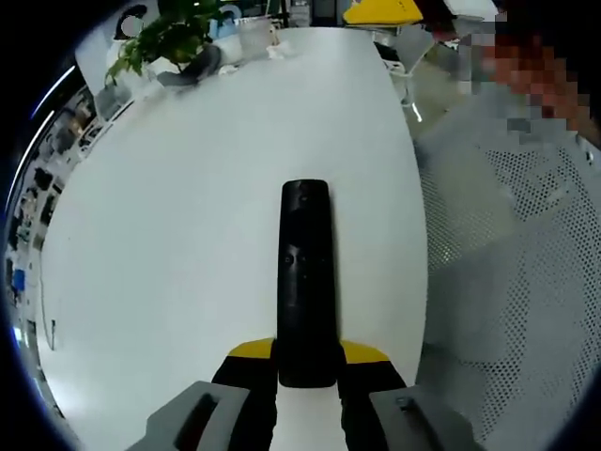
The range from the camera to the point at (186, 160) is 19.3 cm.
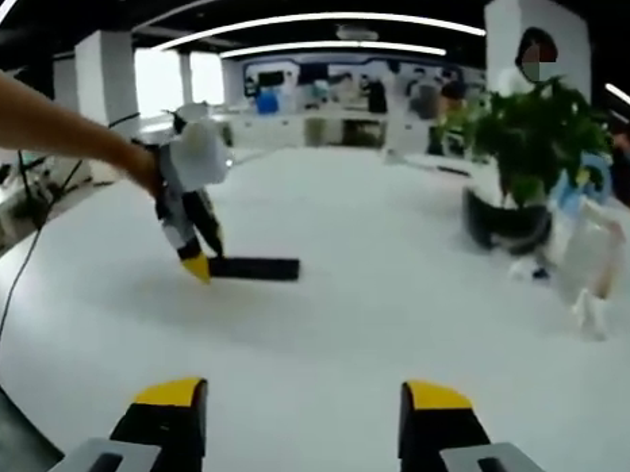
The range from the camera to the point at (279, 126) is 266.7 cm.
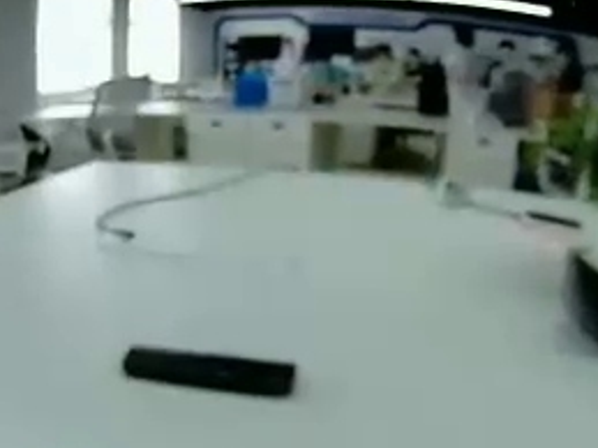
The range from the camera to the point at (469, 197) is 100.5 cm.
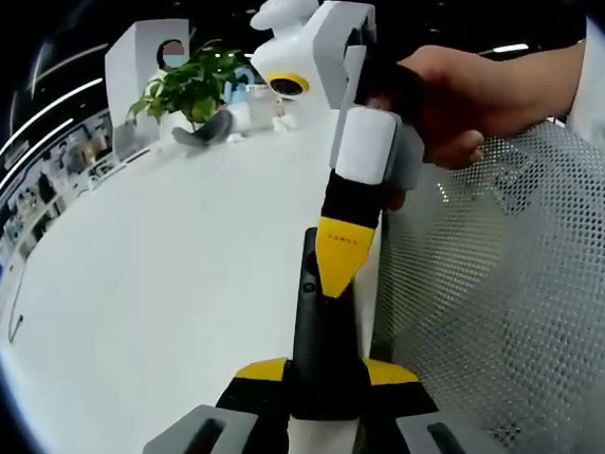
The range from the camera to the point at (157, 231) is 25.4 cm.
